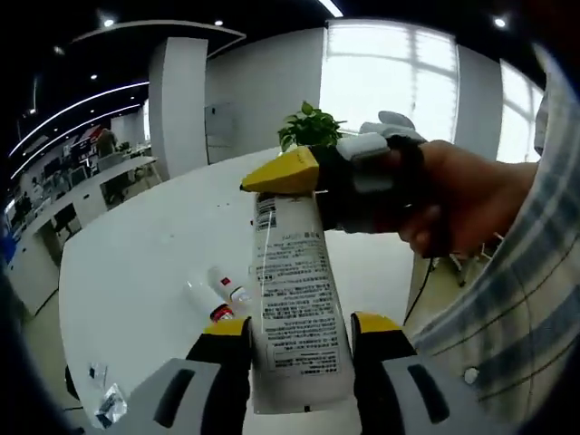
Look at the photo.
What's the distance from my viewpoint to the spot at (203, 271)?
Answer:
14.4 in
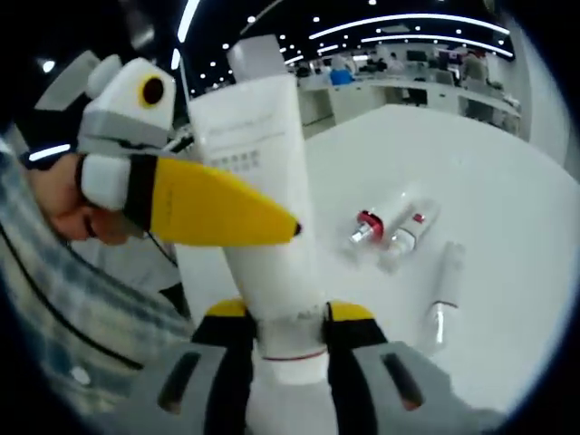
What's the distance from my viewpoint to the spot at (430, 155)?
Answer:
13.7 in
